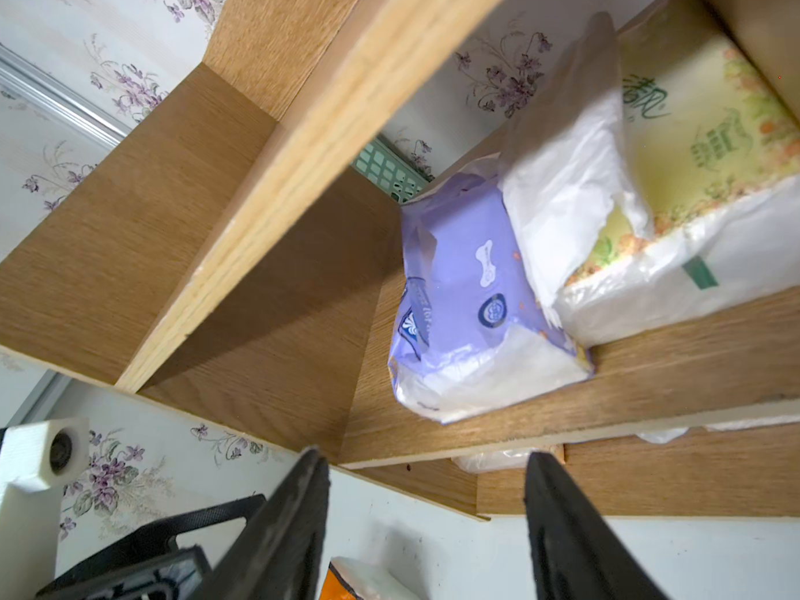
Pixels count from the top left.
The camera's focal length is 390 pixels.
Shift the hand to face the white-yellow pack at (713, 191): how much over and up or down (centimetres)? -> right by 9.1, up by 5.0
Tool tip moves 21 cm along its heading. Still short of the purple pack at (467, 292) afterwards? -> No
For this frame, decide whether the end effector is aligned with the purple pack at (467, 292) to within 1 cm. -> No
